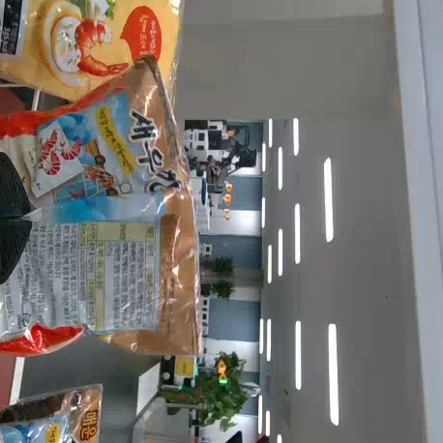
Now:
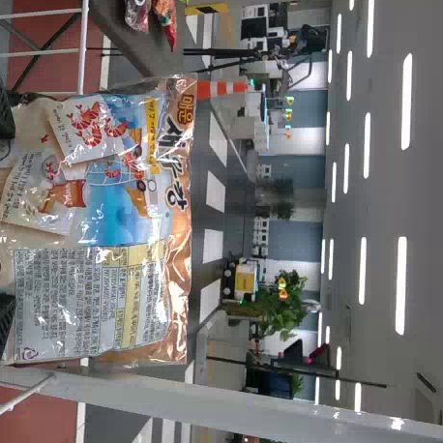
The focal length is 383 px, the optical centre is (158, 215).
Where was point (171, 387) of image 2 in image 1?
out of view
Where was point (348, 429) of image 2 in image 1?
out of view
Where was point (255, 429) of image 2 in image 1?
out of view
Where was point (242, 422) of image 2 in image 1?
out of view
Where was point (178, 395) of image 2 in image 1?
out of view
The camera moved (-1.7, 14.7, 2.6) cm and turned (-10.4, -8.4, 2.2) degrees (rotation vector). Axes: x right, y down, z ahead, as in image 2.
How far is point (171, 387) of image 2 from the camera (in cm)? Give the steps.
Match in image 1: out of view, so can't triangulate
Depth ~ 20.9 cm
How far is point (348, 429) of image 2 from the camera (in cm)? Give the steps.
Match in image 1: out of view, so can't triangulate
Depth ~ 17.6 cm
